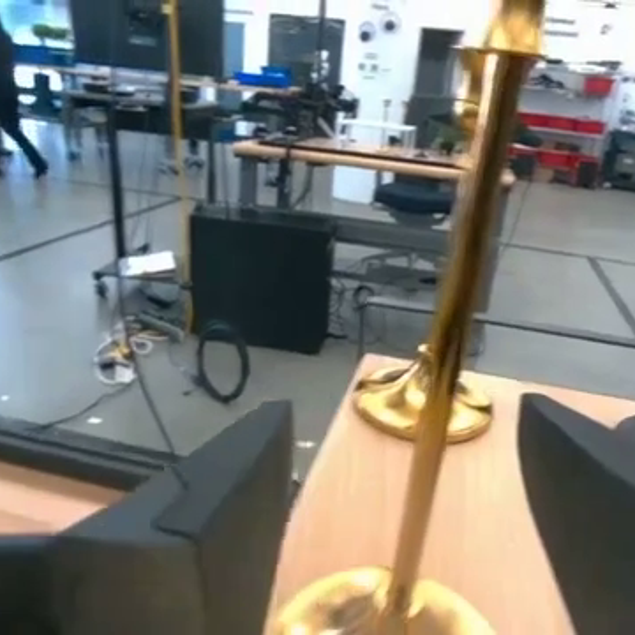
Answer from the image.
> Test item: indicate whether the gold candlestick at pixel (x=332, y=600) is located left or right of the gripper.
left
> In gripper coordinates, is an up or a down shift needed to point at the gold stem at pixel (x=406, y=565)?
down
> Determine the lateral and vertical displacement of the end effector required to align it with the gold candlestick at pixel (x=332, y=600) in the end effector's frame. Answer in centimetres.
left by 1.7 / down by 7.6
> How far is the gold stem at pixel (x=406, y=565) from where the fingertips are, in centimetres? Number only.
4.4
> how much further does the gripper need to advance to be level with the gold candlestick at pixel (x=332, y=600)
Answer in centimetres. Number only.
2.9
